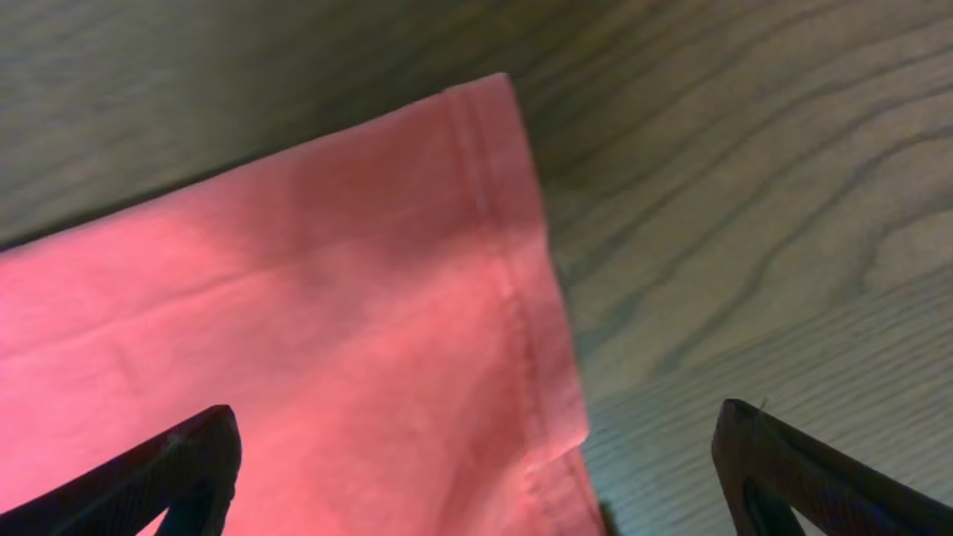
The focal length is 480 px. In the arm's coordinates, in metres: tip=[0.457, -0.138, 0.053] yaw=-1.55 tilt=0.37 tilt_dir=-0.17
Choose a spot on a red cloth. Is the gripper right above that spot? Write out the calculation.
Red cloth: at (322, 292)
Where the gripper would land: (458, 362)
Error right in the picture: about -0.043 m
Error up in the picture: about 0.023 m
Picture right, in the arm's axes = (cos(yaw), sin(yaw)) = (cos(-1.55), sin(-1.55)) = (0.021, -1.000)
Picture up, in the arm's axes = (-sin(yaw), cos(yaw)) = (1.000, 0.021)
Move = error right * picture right + error up * picture up = -0.043 * (0.021, -1.000) + 0.023 * (1.000, 0.021) = (0.022, 0.043) m
Target = tip + move = (0.457, -0.138) + (0.022, 0.043) = (0.479, -0.095) m
Length of the move = sqrt(0.022^2 + 0.043^2) = 0.048 m
Lined up (within 0.02 m)? 0.048 >= 0.02, so no
